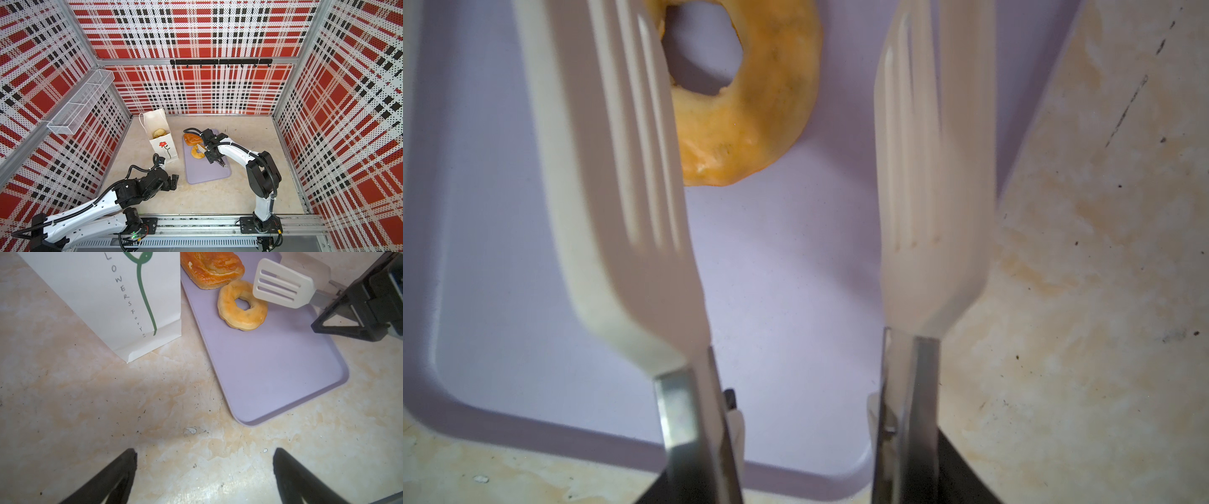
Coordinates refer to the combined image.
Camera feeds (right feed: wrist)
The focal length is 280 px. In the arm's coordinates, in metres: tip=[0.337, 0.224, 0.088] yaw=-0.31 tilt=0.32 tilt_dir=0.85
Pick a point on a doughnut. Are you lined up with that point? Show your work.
Doughnut: pixel (752, 109)
Going straight down, the gripper lands at: (792, 316)
Error right in the picture: about -0.017 m
Error up in the picture: about 0.098 m
Picture right, in the arm's axes = (cos(yaw), sin(yaw)) = (cos(-0.31), sin(-0.31)) = (0.952, -0.305)
Picture up, in the arm's axes = (-sin(yaw), cos(yaw)) = (0.305, 0.952)
Move = error right * picture right + error up * picture up = -0.017 * (0.952, -0.305) + 0.098 * (0.305, 0.952) = (0.014, 0.098) m
New position = tip + move = (0.337, 0.224) + (0.014, 0.098) = (0.351, 0.322) m
Length of the move = sqrt(0.014^2 + 0.098^2) = 0.099 m
Lined up (within 0.02 m)? 0.099 >= 0.02, so no
